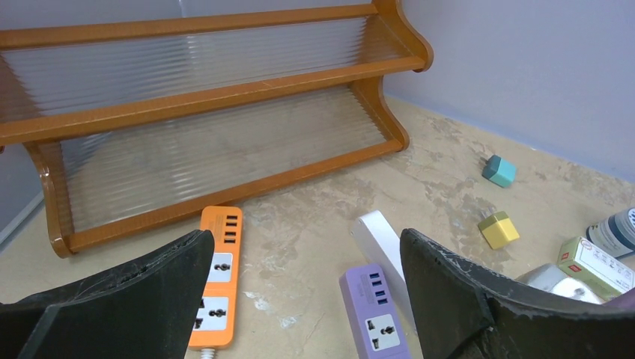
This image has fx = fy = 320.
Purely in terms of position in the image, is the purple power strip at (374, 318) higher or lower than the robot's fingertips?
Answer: lower
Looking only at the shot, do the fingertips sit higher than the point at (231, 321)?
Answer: yes
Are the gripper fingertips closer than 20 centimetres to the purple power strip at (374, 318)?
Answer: no
